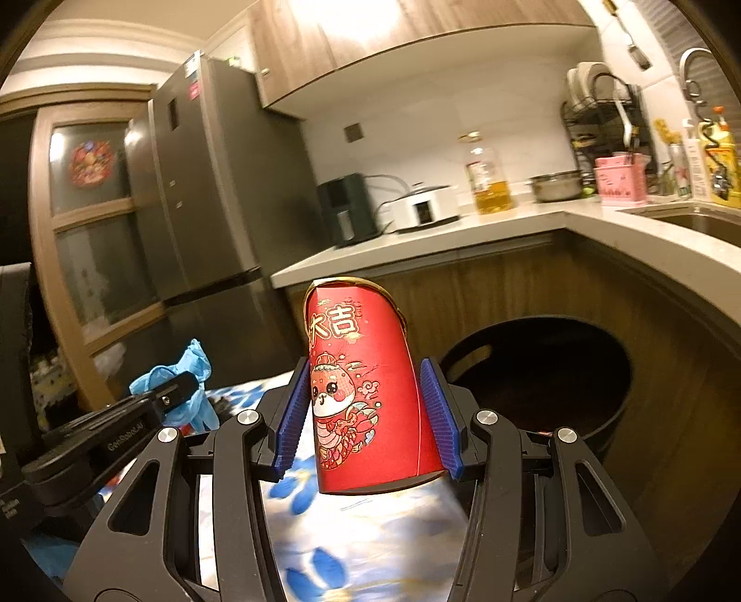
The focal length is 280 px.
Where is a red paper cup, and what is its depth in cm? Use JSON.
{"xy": [366, 394], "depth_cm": 9.5}
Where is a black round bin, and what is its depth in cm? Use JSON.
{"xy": [547, 371], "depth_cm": 33.4}
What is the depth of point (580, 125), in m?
0.85
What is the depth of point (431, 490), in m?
0.23
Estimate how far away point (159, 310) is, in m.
1.18
